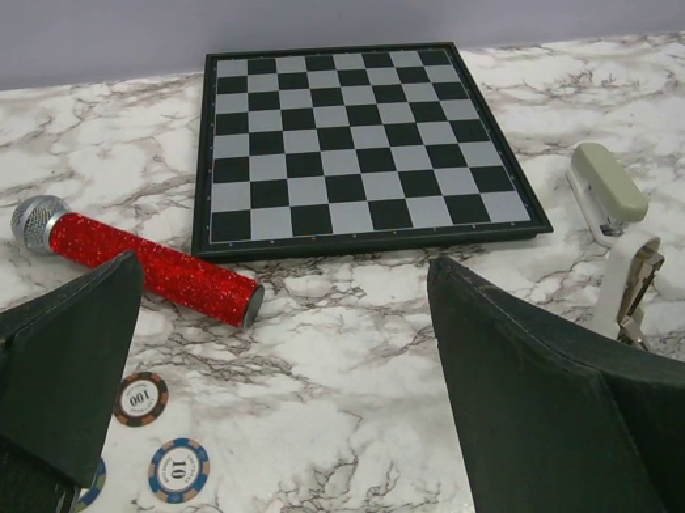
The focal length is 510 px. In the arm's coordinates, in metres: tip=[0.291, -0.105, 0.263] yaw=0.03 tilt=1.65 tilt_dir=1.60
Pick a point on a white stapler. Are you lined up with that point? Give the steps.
White stapler: at (610, 202)
Where the gripper would land if it went straight down: (293, 505)
Offset right in the image ≈ 0.272 m
Offset up in the image ≈ 0.219 m
Image right, in the arm's axes = (cos(yaw), sin(yaw)) = (cos(0.03), sin(0.03)) = (1.000, 0.030)
Image up, in the arm's axes = (-sin(yaw), cos(yaw)) = (-0.030, 1.000)
Move = offset right × image right + offset up × image up = 0.272 × (1.000, 0.030) + 0.219 × (-0.030, 1.000) = (0.265, 0.227) m
New position = tip + move = (0.291, -0.105) + (0.265, 0.227) = (0.556, 0.122) m
Length of the move = √(0.265² + 0.227²) = 0.349 m
Lined up (within 0.02 m)? 0.349 ≥ 0.02, so no
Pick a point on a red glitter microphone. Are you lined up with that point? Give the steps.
Red glitter microphone: at (43, 224)
Where the gripper would land if it went straight down: (293, 505)
Offset right in the image ≈ -0.212 m
Offset up in the image ≈ 0.197 m
Image right, in the arm's axes = (cos(yaw), sin(yaw)) = (cos(0.03), sin(0.03)) = (1.000, 0.030)
Image up, in the arm's axes = (-sin(yaw), cos(yaw)) = (-0.030, 1.000)
Move = offset right × image right + offset up × image up = -0.212 × (1.000, 0.030) + 0.197 × (-0.030, 1.000) = (-0.218, 0.191) m
New position = tip + move = (0.291, -0.105) + (-0.218, 0.191) = (0.073, 0.086) m
Length of the move = √((-0.218)² + 0.191²) = 0.290 m
Lined up (within 0.02 m)? 0.290 ≥ 0.02, so no
